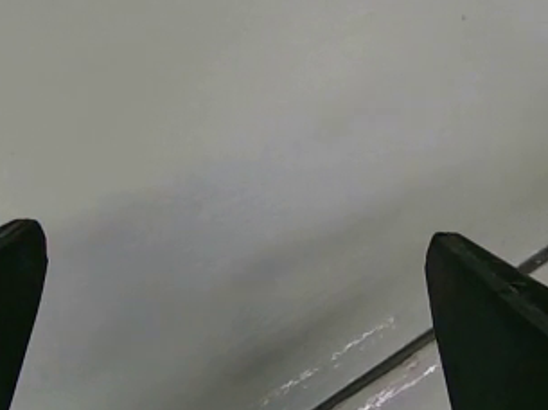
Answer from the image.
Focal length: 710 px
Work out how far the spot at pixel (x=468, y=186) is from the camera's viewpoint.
15.0 in.
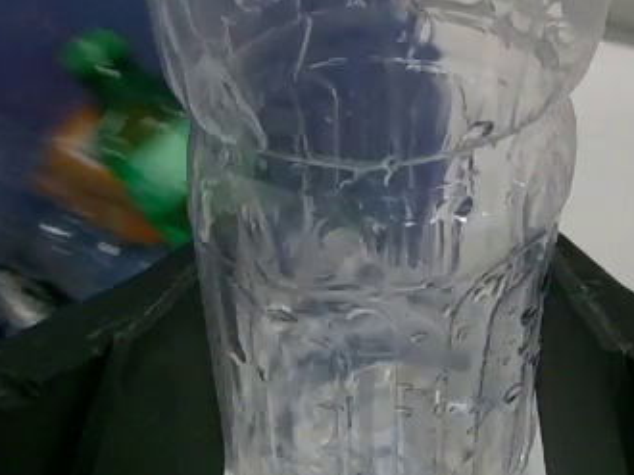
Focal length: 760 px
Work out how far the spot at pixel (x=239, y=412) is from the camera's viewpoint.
5.2 in.
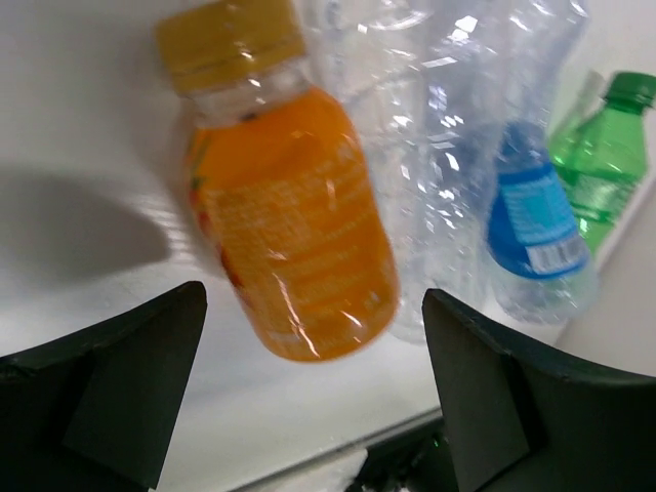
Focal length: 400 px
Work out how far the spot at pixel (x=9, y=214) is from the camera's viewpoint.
4.7 in.
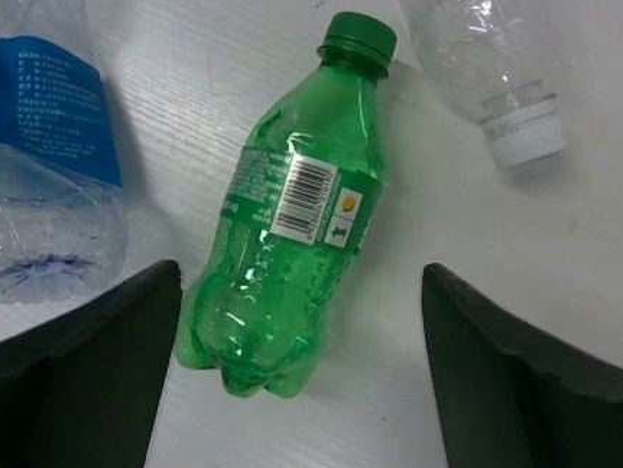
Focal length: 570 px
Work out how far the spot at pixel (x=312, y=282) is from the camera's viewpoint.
8.7 in.
